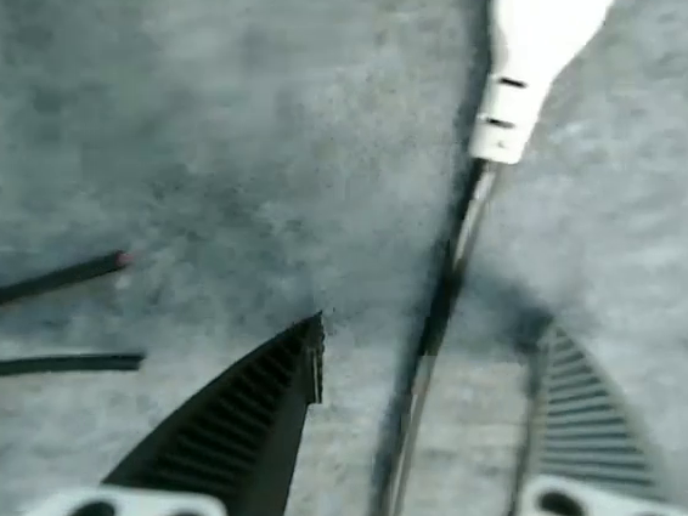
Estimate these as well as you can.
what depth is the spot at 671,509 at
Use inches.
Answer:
Maybe 3.0 inches.
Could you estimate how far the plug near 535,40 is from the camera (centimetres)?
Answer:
11.8 centimetres from the camera.
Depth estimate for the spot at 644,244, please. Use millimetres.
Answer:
Close to 127 millimetres.
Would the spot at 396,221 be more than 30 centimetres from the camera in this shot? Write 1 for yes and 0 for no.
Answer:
0
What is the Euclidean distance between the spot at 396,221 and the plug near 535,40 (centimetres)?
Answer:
Roughly 5.1 centimetres.
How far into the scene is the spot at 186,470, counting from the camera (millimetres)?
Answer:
It's roughly 86 millimetres from the lens.
